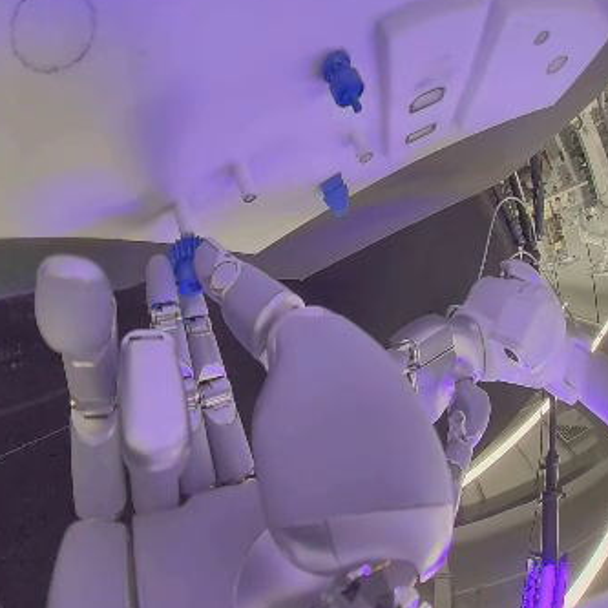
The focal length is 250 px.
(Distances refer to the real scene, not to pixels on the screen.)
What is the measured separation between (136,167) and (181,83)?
40 mm

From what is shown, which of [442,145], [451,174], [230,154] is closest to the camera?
[230,154]

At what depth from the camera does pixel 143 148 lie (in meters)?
0.083

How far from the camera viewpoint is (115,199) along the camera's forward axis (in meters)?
0.096

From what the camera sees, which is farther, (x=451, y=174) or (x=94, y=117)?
(x=451, y=174)

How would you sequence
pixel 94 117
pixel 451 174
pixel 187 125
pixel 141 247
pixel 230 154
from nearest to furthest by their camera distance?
pixel 94 117 → pixel 187 125 → pixel 230 154 → pixel 141 247 → pixel 451 174

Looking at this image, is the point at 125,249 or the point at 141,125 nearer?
the point at 141,125

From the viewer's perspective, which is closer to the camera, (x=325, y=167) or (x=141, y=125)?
(x=141, y=125)

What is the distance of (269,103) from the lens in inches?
3.94

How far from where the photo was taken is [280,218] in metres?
0.235

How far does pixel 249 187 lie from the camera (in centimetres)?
13.1

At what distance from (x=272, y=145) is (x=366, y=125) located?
65 millimetres

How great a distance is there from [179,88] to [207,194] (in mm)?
73

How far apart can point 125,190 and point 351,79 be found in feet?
0.364

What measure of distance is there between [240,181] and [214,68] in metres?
0.062

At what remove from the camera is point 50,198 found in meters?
0.065

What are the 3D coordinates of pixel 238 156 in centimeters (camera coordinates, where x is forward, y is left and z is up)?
(12.4, 3.4, 6.6)

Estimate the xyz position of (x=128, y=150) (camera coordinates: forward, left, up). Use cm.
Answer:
(7.8, 6.9, 5.3)

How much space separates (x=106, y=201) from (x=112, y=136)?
3.7cm

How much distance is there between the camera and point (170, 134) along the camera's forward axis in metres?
0.086

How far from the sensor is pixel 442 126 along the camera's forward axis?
0.170 meters

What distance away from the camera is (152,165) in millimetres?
93

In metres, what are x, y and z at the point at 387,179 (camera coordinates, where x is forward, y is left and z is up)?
(0.258, -0.094, 0.109)
